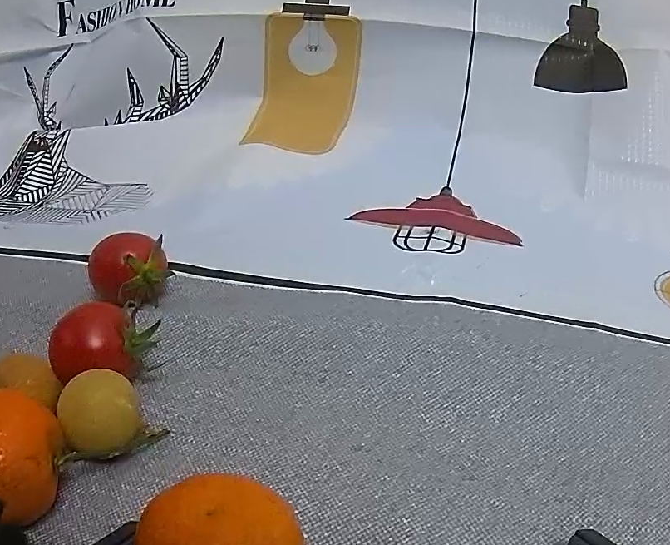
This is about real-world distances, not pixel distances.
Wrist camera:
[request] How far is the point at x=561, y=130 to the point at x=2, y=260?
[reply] I'd say 0.312 m.
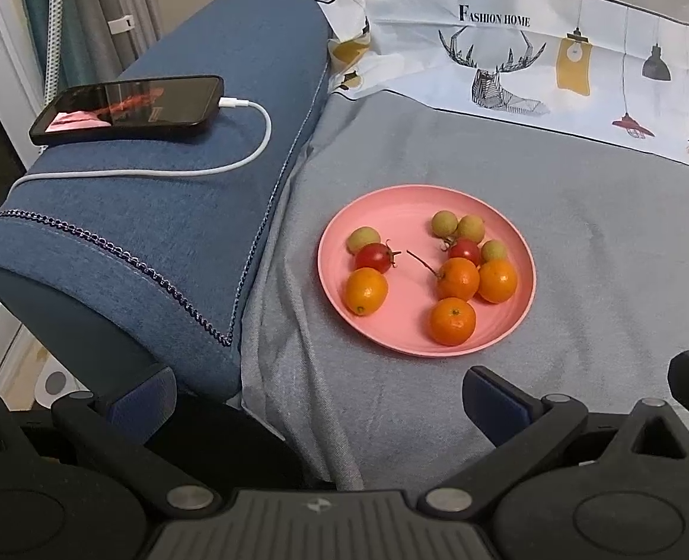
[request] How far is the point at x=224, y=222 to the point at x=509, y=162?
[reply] I'd say 0.374 m.
